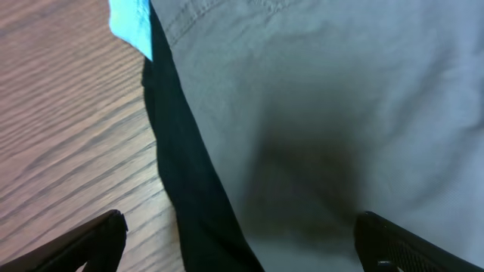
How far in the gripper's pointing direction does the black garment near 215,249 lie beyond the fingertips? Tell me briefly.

0.023m along the approach axis.

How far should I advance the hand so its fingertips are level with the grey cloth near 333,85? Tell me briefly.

Around 0.044m forward.

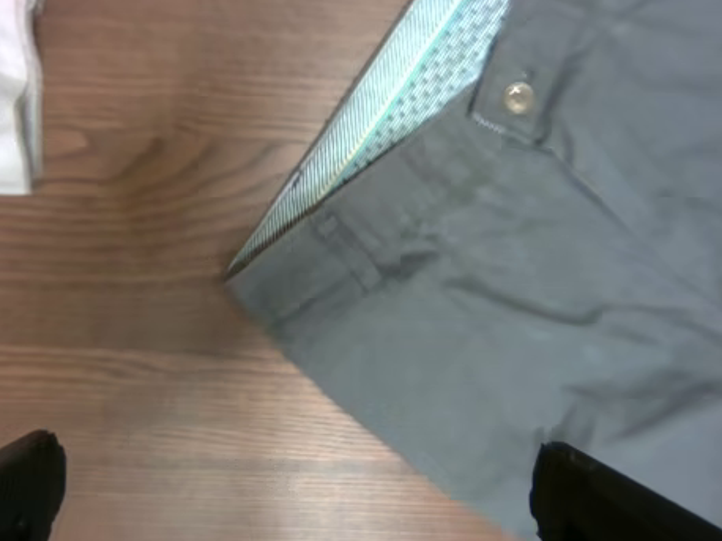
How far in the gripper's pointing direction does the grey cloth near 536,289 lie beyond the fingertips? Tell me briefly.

0.199m along the approach axis.

